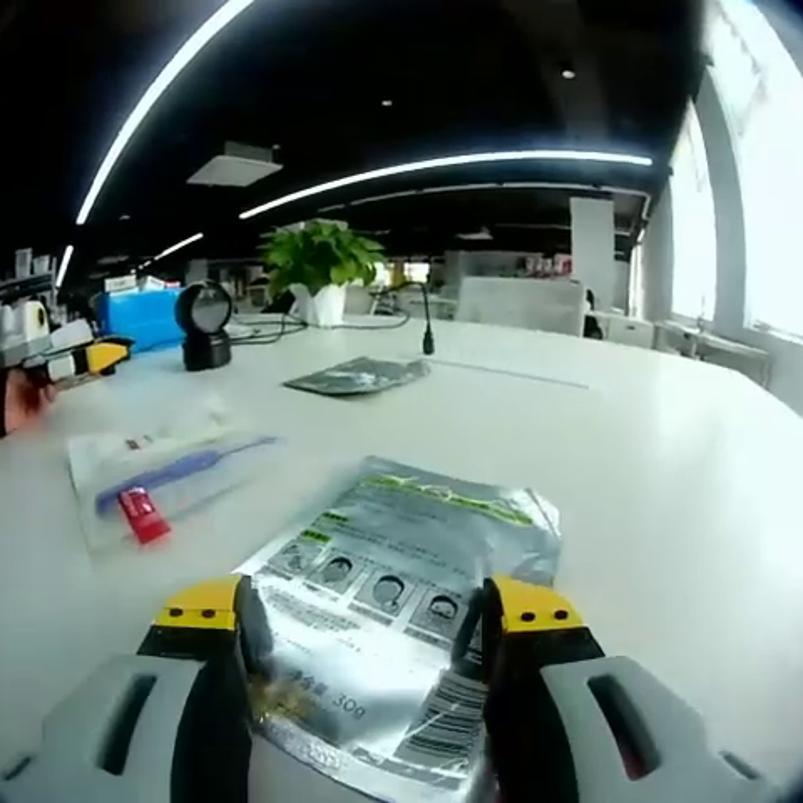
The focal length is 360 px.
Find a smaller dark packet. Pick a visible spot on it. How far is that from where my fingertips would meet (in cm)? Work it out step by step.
Where the fingertips would meet: at (411, 558), depth ≈ 12.8 cm
Smaller dark packet: at (358, 377), depth ≈ 40.4 cm
Ahead = object depth − fingertip depth = 40.4 − 12.8 = 27.6 cm
Right of the fingertips ≈ -3.8 cm
Down from the fingertips ≈ -9.7 cm
Straight-line distance = √(ahead² + right² + down²) = √(27.6² + (-3.8)² + (-9.7)²) = 29.5 cm
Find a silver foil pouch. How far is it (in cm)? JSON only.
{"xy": [393, 577], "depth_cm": 12.4}
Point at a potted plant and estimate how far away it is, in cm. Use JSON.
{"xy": [318, 268], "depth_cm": 89.6}
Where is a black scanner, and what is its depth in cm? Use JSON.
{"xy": [206, 323], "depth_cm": 48.4}
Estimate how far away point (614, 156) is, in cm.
239.8
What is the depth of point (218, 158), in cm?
280.4
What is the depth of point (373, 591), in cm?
11.8
